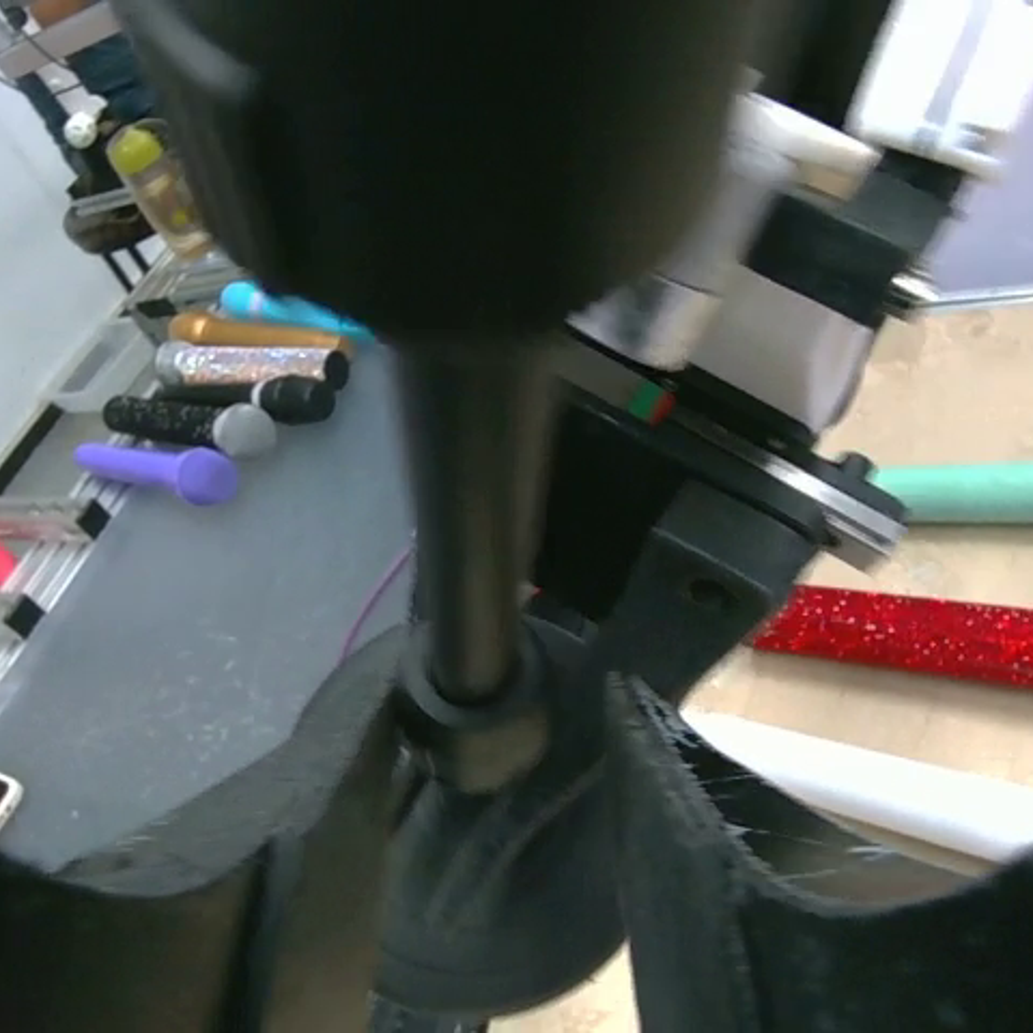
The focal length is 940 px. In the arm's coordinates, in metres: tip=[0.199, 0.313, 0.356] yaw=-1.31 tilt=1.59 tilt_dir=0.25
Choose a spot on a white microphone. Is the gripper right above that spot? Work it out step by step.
White microphone: at (980, 816)
Where the gripper would land: below the picture
Error right in the picture ≈ 0.107 m
Error up in the picture ≈ 0.105 m
Picture right, in the arm's axes = (cos(yaw), sin(yaw)) = (cos(-1.31), sin(-1.31)) = (0.258, -0.966)
Picture up, in the arm's axes = (-sin(yaw), cos(yaw)) = (0.966, 0.258)
Move = error right × picture right + error up × picture up = 0.107 × (0.258, -0.966) + 0.105 × (0.966, 0.258) = (0.129, -0.076) m
New position = tip + move = (0.199, 0.313) + (0.129, -0.076) = (0.328, 0.237) m
Distance to move = √(0.129² + (-0.076)²) = 0.150 m
Lined up (within 0.02 m)? 0.150 ≥ 0.02, so no
